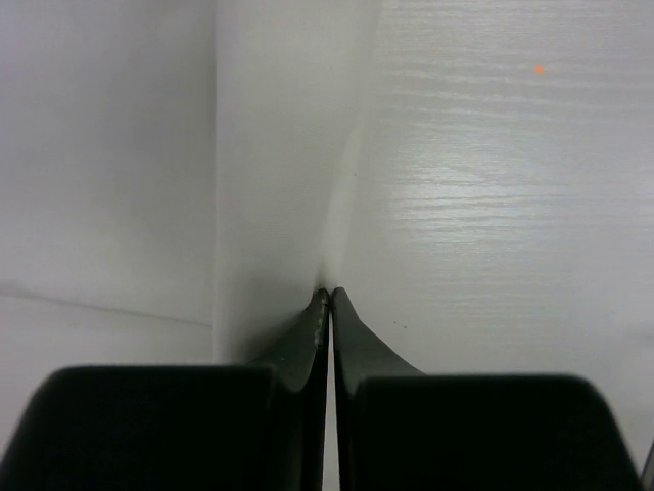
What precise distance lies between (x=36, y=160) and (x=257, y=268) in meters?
0.096

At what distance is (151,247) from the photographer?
0.548ft

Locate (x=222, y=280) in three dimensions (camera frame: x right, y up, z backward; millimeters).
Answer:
(-48, -14, -173)

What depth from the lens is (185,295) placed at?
17.5 centimetres

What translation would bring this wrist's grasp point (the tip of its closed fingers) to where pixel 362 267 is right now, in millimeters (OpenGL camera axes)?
(14, 10, -17)

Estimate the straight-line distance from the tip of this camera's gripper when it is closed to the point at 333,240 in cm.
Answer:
2.5

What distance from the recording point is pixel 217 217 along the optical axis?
163mm

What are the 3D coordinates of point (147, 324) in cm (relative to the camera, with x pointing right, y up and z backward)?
(-8.4, -3.5, -18.1)

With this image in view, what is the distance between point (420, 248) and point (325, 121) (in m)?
0.062

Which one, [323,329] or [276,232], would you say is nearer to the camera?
[323,329]

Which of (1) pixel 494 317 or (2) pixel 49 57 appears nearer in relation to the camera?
(2) pixel 49 57

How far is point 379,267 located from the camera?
16.6cm

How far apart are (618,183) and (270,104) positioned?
13.5 cm

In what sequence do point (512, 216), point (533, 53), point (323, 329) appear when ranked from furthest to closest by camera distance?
point (512, 216)
point (533, 53)
point (323, 329)

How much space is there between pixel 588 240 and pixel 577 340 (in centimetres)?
4.7

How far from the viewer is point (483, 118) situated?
5.67 inches

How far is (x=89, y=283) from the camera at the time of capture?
0.174 meters

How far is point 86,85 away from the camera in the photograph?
14.5 cm

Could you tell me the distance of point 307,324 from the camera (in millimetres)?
107

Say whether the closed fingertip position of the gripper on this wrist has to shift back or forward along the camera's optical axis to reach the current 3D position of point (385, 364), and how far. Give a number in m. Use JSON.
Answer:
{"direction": "back", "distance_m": 0.068}

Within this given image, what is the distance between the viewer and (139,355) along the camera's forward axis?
187 millimetres

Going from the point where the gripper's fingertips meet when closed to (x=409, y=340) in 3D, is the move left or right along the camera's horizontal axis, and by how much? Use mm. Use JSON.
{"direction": "right", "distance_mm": 36}

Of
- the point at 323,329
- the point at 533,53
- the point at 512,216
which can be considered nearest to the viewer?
the point at 323,329

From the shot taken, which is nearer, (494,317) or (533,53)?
(533,53)

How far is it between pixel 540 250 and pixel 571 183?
0.028m

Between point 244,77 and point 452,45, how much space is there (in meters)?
0.074

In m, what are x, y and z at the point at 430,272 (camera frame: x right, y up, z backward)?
(0.041, -0.011, -0.166)
